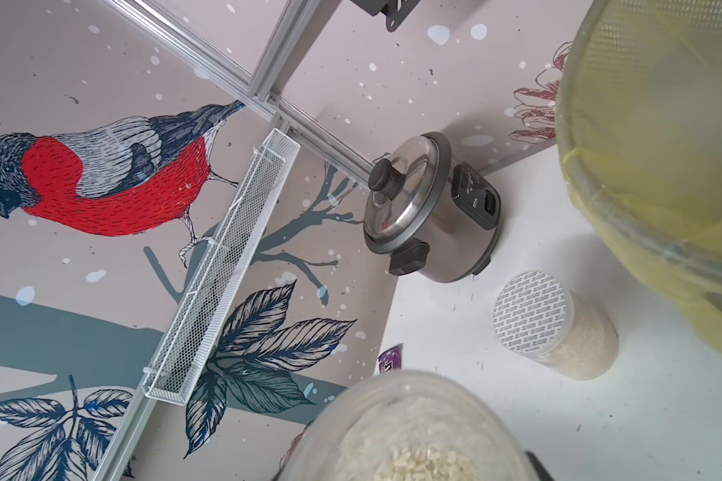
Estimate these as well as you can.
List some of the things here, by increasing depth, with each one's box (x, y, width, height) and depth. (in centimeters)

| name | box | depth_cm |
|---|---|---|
| silver rice cooker | [364, 132, 137, 150] | 49.2 |
| white wire mesh shelf | [143, 129, 157, 277] | 51.5 |
| purple packet | [378, 344, 24, 29] | 67.1 |

